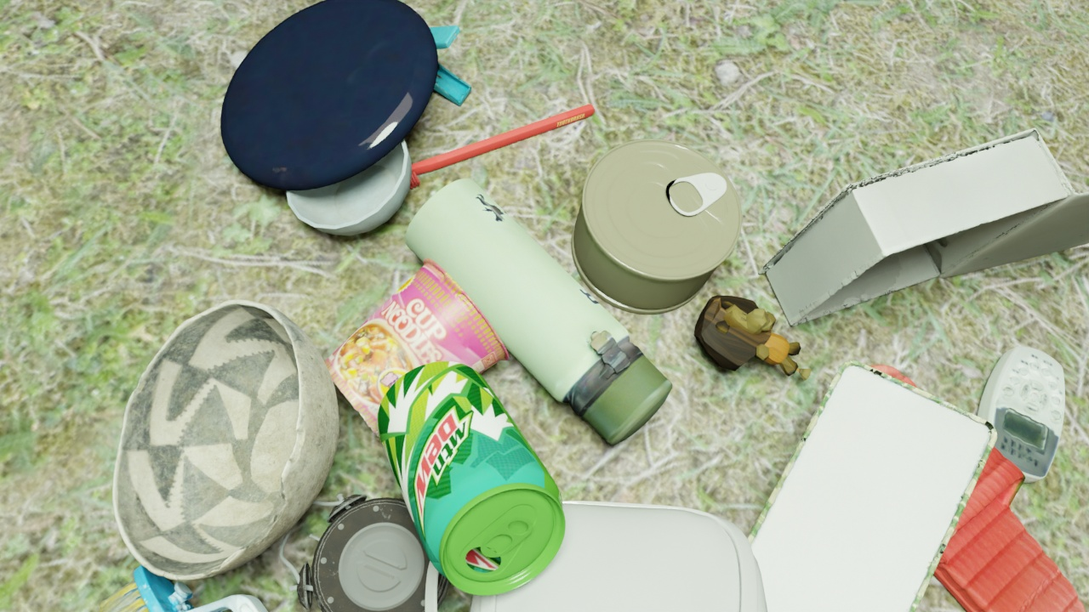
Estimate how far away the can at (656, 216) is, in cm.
64.3
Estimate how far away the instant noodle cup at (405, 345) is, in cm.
56.9
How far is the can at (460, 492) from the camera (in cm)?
48.6
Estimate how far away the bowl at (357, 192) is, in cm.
63.8
